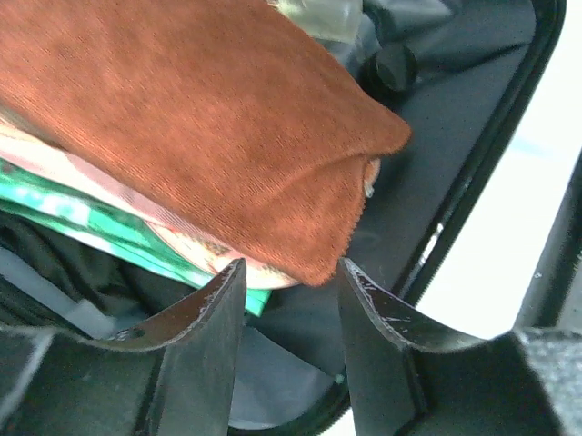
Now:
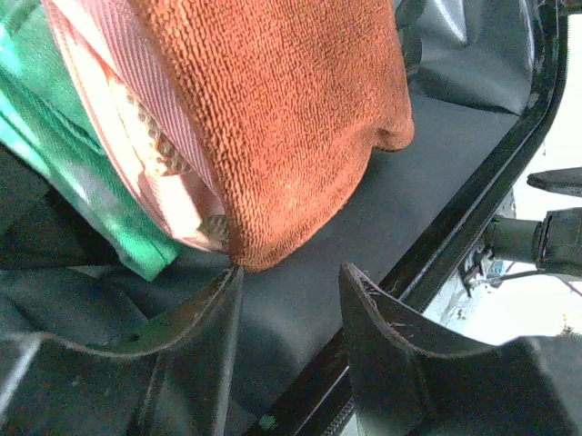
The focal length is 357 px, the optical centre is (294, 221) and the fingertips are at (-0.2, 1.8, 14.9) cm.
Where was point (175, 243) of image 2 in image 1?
[265, 290]
